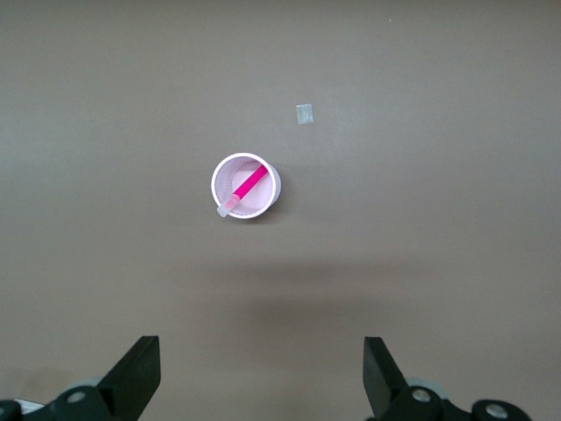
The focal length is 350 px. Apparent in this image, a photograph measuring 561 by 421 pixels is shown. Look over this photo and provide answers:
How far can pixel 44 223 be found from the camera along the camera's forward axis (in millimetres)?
601

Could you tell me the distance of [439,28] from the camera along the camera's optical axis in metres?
0.508

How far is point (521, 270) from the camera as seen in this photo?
1.753 ft

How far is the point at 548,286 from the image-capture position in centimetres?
53.3

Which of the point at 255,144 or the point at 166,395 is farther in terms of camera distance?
the point at 166,395

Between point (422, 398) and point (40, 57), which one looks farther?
point (40, 57)

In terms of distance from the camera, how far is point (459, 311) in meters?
0.550

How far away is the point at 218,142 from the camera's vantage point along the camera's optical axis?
0.558 meters

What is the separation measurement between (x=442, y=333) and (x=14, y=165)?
0.772m

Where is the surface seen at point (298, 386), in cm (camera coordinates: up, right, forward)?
(-30.3, 3.2, 58.9)

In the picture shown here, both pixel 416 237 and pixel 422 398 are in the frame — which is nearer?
pixel 422 398

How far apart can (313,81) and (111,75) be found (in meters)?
0.327

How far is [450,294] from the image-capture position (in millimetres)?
548

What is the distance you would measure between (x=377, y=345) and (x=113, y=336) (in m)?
0.605

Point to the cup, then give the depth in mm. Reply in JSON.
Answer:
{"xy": [231, 176], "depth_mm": 528}

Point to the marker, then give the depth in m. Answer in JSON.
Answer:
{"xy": [250, 185], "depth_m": 0.519}

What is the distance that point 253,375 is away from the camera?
595 millimetres

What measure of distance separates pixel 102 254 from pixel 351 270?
0.425 metres

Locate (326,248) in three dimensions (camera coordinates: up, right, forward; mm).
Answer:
(-62, 75, 560)
